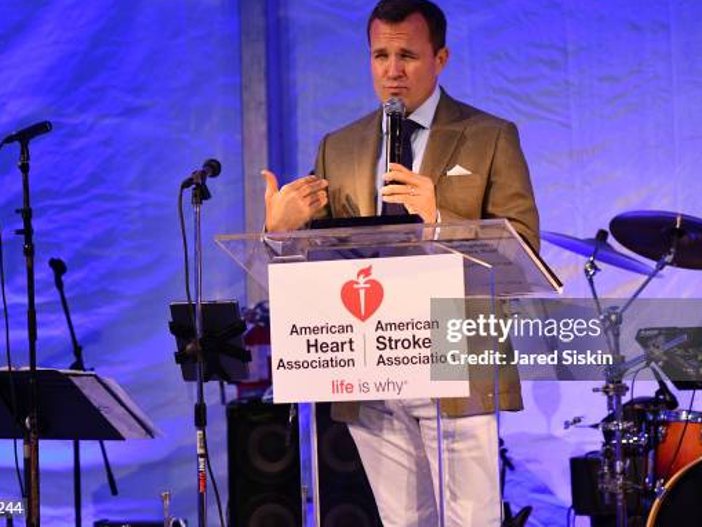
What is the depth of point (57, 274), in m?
10.844
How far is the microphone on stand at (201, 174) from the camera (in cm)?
768.7
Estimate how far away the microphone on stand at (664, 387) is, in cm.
991.4
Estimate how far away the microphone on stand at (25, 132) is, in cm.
807.0
